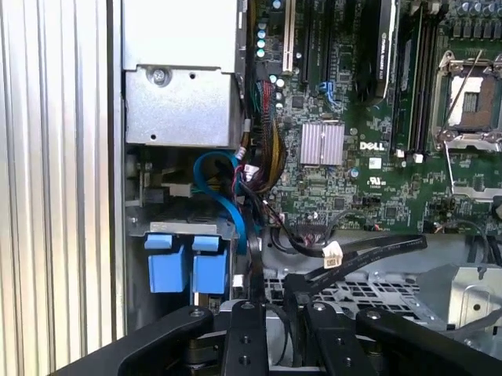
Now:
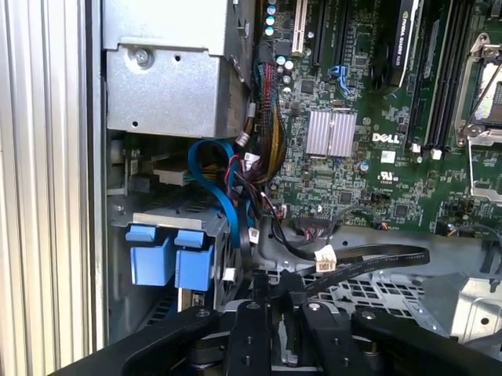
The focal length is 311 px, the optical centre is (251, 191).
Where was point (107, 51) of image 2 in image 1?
[127, 71]
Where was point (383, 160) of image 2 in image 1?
[370, 166]
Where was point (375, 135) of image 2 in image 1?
[362, 143]
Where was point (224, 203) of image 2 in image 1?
[232, 211]
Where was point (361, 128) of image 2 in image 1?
[349, 138]
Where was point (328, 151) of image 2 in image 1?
[320, 160]
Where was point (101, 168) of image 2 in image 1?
[121, 180]
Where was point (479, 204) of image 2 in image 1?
[459, 203]
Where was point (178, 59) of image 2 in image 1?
[193, 77]
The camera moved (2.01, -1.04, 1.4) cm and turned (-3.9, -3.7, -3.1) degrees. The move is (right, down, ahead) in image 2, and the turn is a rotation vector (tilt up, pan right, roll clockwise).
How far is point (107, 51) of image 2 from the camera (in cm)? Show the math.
Match in image 1: (127, 71)
Lens distortion: small
Corrected for the turn = (127, 71) rotated by (3.9, 3.7, 3.1) degrees = (154, 43)
Shift in x = 154 - 107 = 47 px
Pixels from centre = 154 - 251 = -97 px
Depth = (focal length * move right - pixels from centre * move ahead) / shift = (311 * 2.01 - (-97) * 1.4) / 47 = (625.11 - (-135.8)) / 47 = 760.91 / 47 = 16.2 cm
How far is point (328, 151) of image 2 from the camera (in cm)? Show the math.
Match in image 1: (320, 160)
Lens distortion: small
Corrected for the turn = (320, 160) rotated by (3.9, 3.7, 3.1) degrees = (344, 142)
Shift in x = 344 - 328 = 16 px
Pixels from centre = 344 - 251 = 93 px
Depth = (focal length * move right - pixels from centre * move ahead) / shift = (311 * 2.01 - 93 * 1.4) / 16 = (625.11 - 130.2) / 16 = 494.91 / 16 = 30.9 cm
